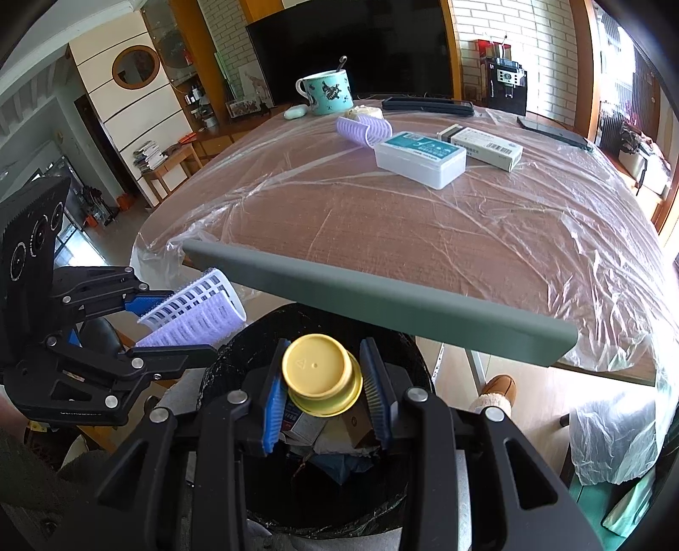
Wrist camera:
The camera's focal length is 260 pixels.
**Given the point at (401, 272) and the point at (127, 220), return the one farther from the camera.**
point at (127, 220)

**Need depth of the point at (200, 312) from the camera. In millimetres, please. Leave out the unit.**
133

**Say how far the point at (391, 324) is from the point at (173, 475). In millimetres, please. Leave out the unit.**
134

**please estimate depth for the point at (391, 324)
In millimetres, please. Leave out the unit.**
151

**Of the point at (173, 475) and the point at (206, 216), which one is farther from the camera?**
point at (206, 216)

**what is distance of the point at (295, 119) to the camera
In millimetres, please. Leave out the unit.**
438

